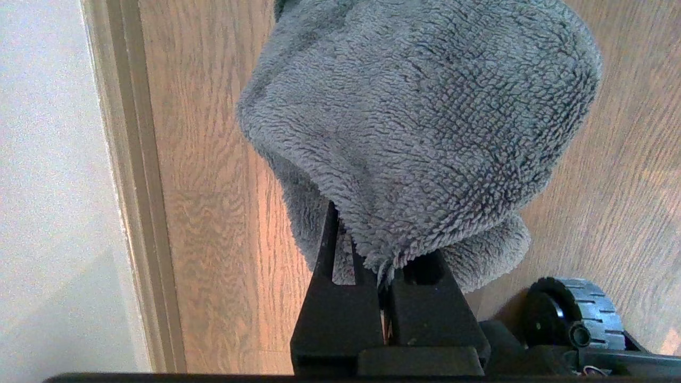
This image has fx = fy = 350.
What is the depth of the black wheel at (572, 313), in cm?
49.4
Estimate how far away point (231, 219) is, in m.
0.525
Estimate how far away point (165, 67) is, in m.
0.431
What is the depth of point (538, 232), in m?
0.517
